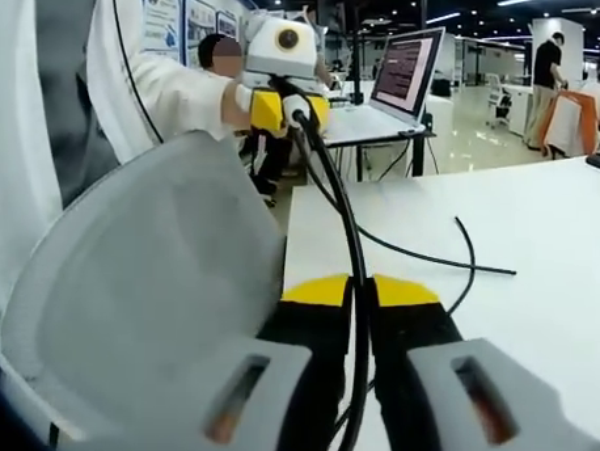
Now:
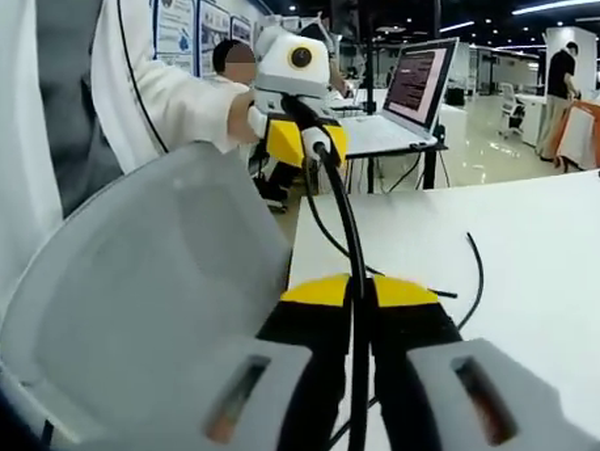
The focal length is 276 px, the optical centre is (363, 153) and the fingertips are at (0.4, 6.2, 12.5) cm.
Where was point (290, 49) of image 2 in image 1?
[277, 31]
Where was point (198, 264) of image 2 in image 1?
[195, 255]
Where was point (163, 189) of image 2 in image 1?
[159, 178]
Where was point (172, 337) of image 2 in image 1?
[172, 331]
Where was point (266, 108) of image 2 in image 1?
[252, 84]
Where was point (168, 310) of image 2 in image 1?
[167, 303]
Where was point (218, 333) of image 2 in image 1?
[217, 327]
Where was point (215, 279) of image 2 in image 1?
[212, 273]
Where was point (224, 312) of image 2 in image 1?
[221, 307]
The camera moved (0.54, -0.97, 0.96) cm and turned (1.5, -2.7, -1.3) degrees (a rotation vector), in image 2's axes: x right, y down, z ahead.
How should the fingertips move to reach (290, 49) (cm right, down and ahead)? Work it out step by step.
Match in image 1: (277, 31)
Lens distortion: too large to triangulate
Depth ≈ 26.1 cm
Right of the camera ≈ -7.5 cm
Down from the camera ≈ -10.6 cm
Offset = (right, down, depth) − fingertips = (-7.5, -10.6, 26.1) − (0.4, 6.2, 12.5) = (-7.9, -16.8, 13.6) cm
If I closed now, would that point be between the fingertips? no
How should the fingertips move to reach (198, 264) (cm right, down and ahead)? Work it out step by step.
Match in image 1: (195, 255)
Lens distortion: significant, but it mostly cancels in the depth
With the camera's turn undone = (195, 255) rotated by (-1.5, 2.7, 1.3) degrees = (209, 257)
Disparity in x = 209 − 198 = 11 px
Pixels from centre = 209 − 363 = -154 px
Depth = (focal length × move right − pixels from centre × move ahead) ÷ disparity = (276 × 0.54 − (-154) × 0.96) ÷ 11 = (149.04 − (-147.84)) ÷ 11 = 296.88 ÷ 11 = 27.0 cm
Right of the camera ≈ -19.9 cm
Down from the camera ≈ 13.4 cm
Offset = (right, down, depth) − fingertips = (-19.9, 13.4, 27.0) − (0.4, 6.2, 12.5) = (-20.3, 7.2, 14.5) cm
If I closed now, would that point be between the fingertips? no
